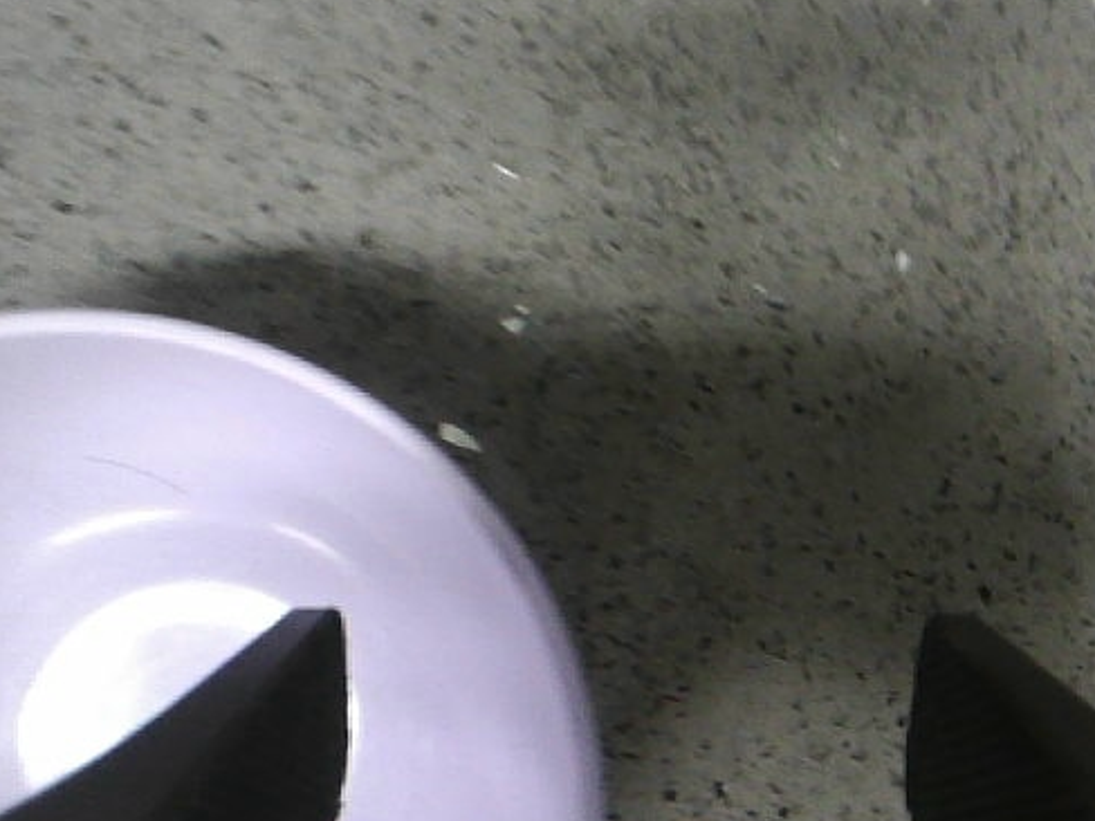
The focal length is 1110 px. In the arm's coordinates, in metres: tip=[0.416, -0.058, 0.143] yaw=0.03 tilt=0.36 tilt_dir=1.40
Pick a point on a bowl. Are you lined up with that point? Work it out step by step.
Bowl: at (149, 485)
Where the gripper would land: (597, 574)
Offset right in the image ≈ -0.073 m
Offset up in the image ≈ 0.016 m
Image right, in the arm's axes = (cos(yaw), sin(yaw)) = (cos(0.03), sin(0.03)) = (1.000, 0.030)
Image up, in the arm's axes = (-sin(yaw), cos(yaw)) = (-0.030, 1.000)
Move = offset right * image right + offset up * image up = -0.073 * (1.000, 0.030) + 0.016 * (-0.030, 1.000) = (-0.073, 0.014) m
New position = tip + move = (0.416, -0.058) + (-0.073, 0.014) = (0.343, -0.044) m
Length of the move = sqrt((-0.073)^2 + 0.014^2) = 0.074 m
Lined up (within 0.02 m)? 0.074 >= 0.02, so no
